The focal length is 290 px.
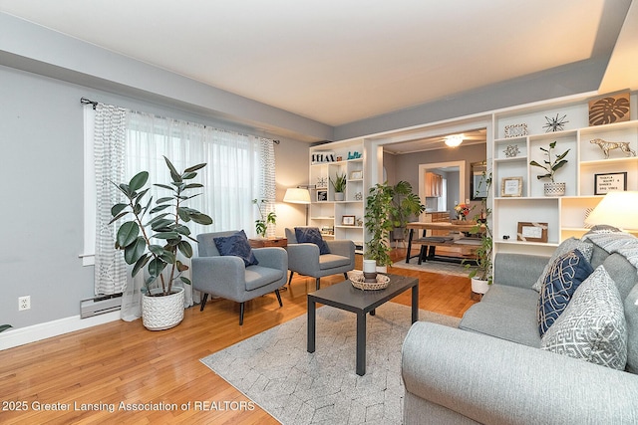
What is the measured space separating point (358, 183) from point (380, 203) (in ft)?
2.21

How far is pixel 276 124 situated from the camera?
4176 mm

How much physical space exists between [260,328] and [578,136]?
11.8ft

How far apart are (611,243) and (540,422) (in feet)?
4.13

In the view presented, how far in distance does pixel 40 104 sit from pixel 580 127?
5.17 metres

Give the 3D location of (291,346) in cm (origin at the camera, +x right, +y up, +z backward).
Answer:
(-21, -104, -224)

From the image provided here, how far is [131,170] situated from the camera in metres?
2.99

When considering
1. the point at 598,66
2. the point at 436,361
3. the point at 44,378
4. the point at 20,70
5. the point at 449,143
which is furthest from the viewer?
the point at 449,143

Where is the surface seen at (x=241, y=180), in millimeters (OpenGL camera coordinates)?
(-1073, 443, -4000)

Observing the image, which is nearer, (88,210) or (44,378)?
(44,378)

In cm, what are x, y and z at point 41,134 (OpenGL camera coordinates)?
(-241, 67, -250)

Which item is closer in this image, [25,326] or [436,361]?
[436,361]

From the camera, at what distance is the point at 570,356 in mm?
864

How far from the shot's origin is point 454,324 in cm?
260

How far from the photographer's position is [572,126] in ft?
10.2

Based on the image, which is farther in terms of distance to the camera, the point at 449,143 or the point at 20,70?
the point at 449,143

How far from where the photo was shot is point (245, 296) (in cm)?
269

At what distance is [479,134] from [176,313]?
5.70 meters

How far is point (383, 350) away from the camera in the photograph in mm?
2156

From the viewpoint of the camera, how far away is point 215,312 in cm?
304

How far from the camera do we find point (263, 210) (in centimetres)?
426

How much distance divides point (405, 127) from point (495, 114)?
48.0 inches

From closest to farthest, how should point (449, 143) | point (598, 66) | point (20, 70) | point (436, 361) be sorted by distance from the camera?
point (436, 361) < point (20, 70) < point (598, 66) < point (449, 143)
